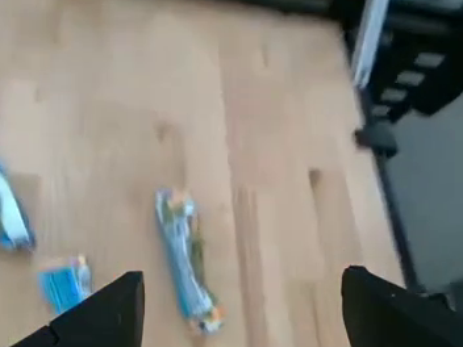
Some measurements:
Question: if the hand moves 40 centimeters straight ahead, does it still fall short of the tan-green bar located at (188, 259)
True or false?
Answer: false

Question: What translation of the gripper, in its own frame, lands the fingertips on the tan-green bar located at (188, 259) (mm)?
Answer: Go 22 millimeters to the left, 114 millimeters down and 239 millimeters forward.

